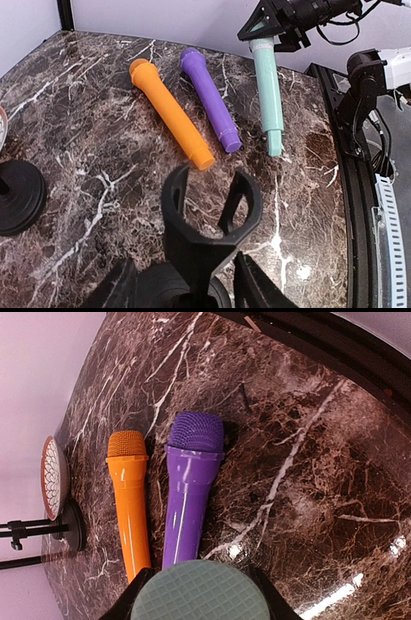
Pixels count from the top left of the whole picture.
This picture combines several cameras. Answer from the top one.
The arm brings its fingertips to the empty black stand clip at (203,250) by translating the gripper 1 centimetre to the right, 2 centimetres up and 1 centimetre back.
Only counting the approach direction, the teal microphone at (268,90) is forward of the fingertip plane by 26 centimetres.
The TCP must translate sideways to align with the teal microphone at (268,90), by 12 centimetres to the right.
